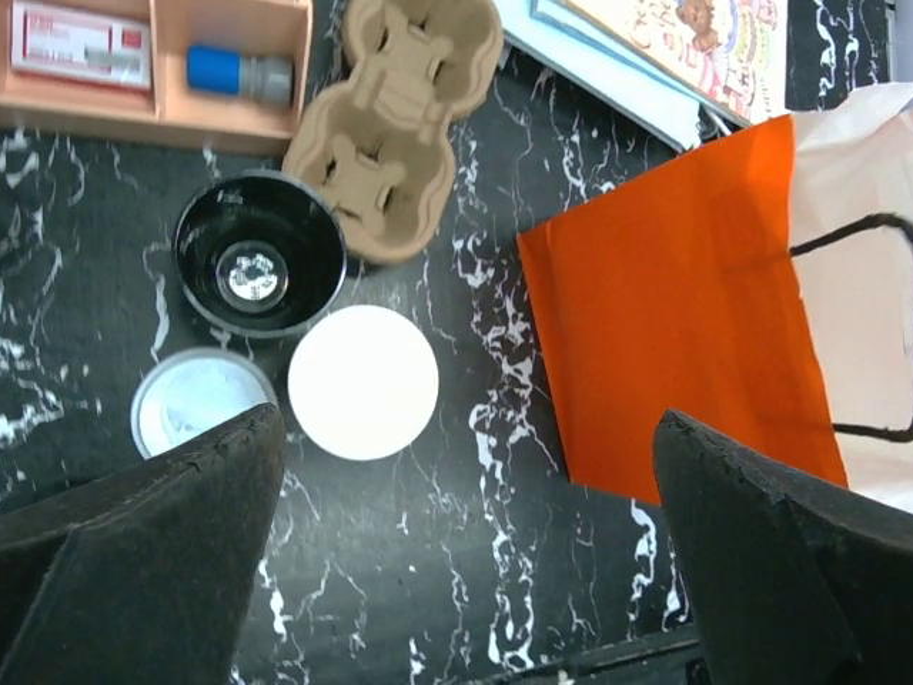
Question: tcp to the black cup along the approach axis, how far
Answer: 23.2 cm

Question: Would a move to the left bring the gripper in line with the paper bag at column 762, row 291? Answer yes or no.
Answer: no

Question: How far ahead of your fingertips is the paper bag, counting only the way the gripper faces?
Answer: 11.8 cm

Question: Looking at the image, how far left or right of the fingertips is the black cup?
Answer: left by 14.2 cm

